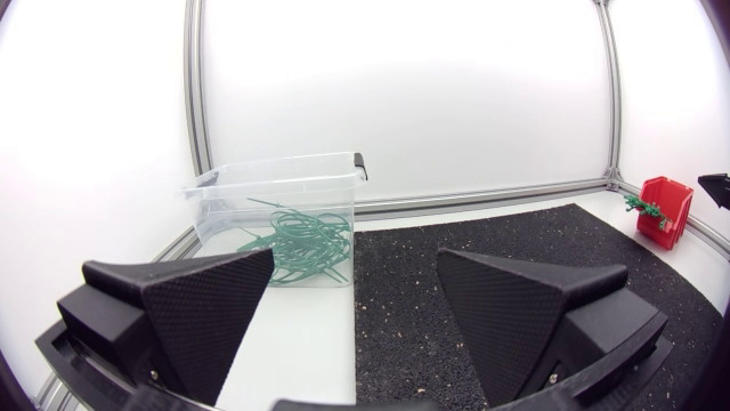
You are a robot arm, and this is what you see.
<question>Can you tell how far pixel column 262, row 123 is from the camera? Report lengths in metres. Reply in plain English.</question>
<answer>0.582 m from the camera.</answer>
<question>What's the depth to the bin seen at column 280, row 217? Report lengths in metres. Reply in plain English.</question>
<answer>Estimated at 0.326 m.</answer>
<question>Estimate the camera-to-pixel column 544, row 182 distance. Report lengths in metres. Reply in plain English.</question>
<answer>About 0.635 m from the camera.</answer>
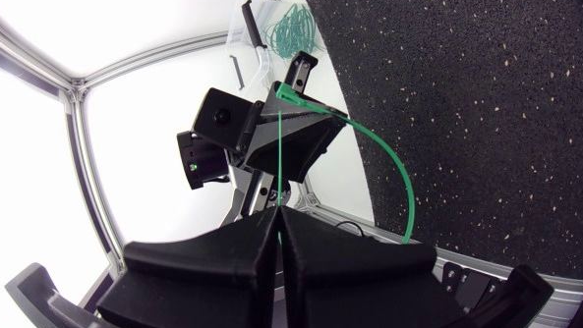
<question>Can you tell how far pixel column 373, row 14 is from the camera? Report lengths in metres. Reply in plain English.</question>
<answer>0.292 m from the camera.</answer>
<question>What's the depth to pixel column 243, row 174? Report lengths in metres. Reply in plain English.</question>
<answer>Estimated at 0.262 m.</answer>
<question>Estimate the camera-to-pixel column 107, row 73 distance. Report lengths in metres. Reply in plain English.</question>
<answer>About 0.540 m from the camera.</answer>
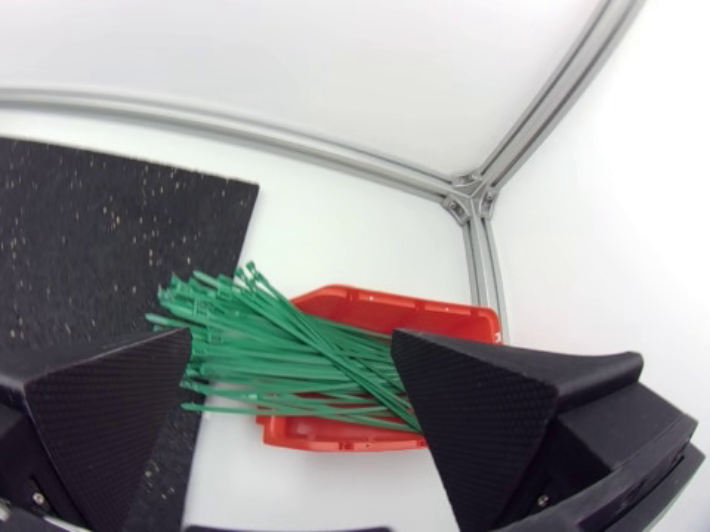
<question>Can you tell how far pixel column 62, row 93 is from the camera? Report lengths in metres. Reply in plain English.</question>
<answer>0.373 m from the camera.</answer>
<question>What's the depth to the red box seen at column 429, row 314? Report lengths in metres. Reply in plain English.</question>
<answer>Estimated at 0.334 m.</answer>
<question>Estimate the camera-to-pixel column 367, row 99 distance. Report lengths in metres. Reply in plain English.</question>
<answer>About 0.465 m from the camera.</answer>
